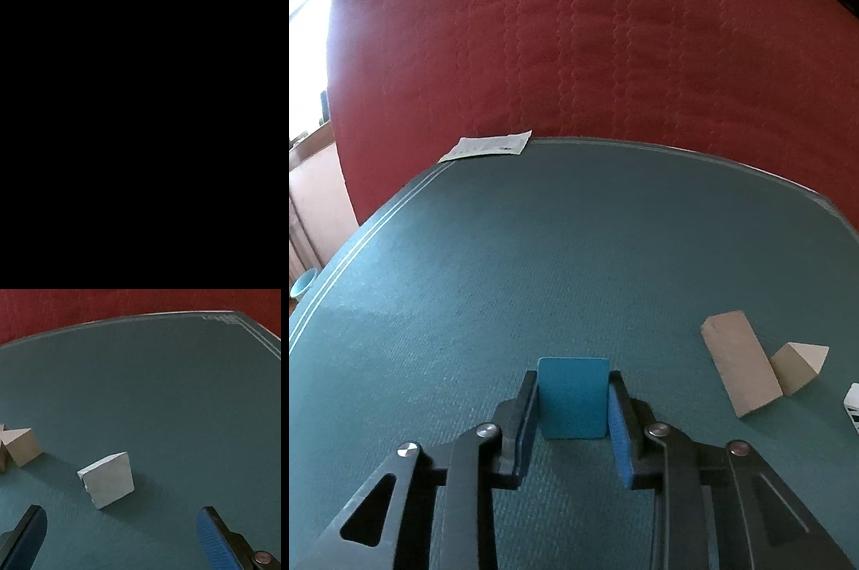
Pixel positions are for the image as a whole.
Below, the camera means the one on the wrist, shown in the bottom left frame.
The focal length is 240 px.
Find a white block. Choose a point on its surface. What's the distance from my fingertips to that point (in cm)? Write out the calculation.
Where the fingertips would meet: at (123, 511), depth ≈ 12.9 cm
White block: at (108, 479), depth ≈ 14.4 cm
Ahead = object depth − fingertip depth = 14.4 − 12.9 = 1.5 cm
Right of the fingertips ≈ -0.9 cm
Down from the fingertips ≈ -1.6 cm
Straight-line distance = √(ahead² + right² + down²) = √(1.5² + (-0.9)² + (-1.6)²) = 2.4 cm
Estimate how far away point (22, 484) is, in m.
0.185
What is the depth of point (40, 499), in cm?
17.2
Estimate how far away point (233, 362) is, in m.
0.280
